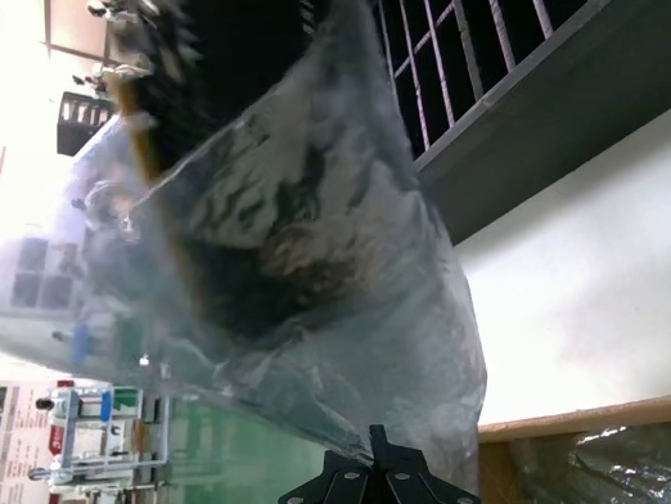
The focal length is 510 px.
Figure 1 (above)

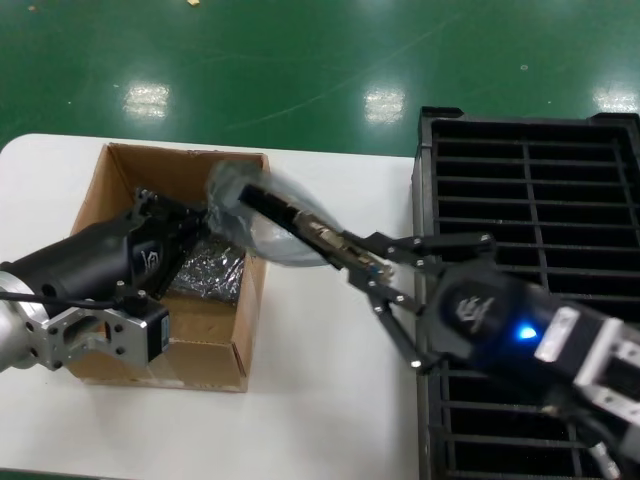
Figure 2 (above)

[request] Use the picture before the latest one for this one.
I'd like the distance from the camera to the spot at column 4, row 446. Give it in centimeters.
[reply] around 603.6 cm
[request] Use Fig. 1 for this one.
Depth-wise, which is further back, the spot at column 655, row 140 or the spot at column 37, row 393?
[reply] the spot at column 37, row 393
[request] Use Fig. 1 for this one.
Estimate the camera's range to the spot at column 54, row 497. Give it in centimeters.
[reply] around 608.5 cm
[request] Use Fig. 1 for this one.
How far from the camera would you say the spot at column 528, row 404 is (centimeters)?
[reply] around 49.1 cm
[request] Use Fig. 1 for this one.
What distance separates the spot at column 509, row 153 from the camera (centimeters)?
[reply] around 45.3 cm
